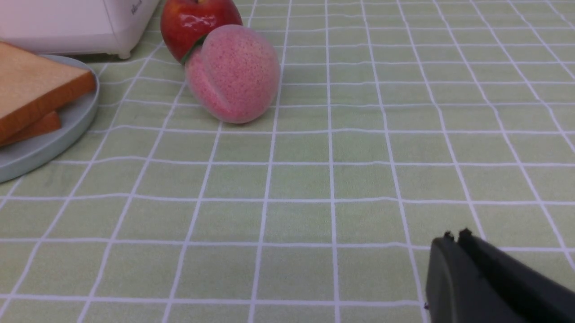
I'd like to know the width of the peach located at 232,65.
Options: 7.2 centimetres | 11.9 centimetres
7.2 centimetres
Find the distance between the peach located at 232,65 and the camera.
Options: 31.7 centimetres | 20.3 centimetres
31.7 centimetres
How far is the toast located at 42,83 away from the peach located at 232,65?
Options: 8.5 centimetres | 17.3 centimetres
17.3 centimetres
